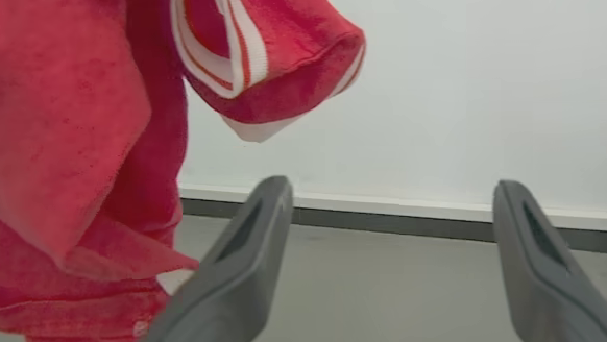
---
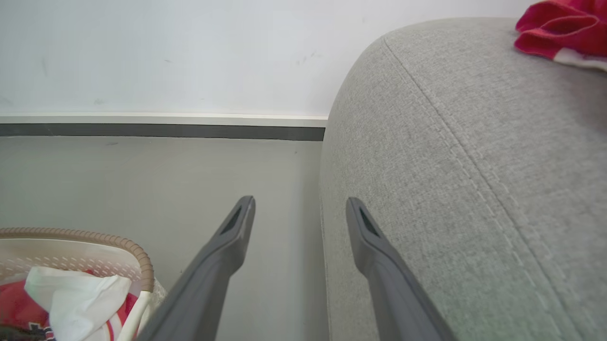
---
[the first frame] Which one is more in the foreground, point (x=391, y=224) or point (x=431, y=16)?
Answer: It's point (x=431, y=16).
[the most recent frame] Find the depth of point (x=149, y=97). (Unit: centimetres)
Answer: Point (x=149, y=97) sits about 52.5 cm away.
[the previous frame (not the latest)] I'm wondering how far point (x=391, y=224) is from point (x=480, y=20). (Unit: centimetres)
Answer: Looks like 37.5 cm.
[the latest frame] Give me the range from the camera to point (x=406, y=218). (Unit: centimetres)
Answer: About 11.6 cm from the camera.
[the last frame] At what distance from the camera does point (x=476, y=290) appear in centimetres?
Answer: Estimated at 8.1 cm.
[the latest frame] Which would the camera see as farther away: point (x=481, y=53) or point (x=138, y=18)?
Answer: Point (x=138, y=18) is the more distant one.
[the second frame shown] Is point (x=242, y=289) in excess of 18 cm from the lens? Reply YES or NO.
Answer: YES
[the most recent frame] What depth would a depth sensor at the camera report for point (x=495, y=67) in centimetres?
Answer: Close to 12.9 cm.
